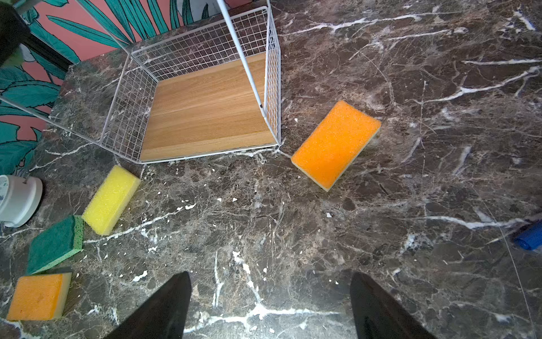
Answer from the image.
To avoid crossing, the arm entering from the image's right edge should take which object, the orange sponge at x=347, y=128 or the yellow sponge at x=108, y=204?
the orange sponge
If the yellow sponge at x=108, y=204 were slid straight up to the top edge of the photo, would it still be in the left half?
yes
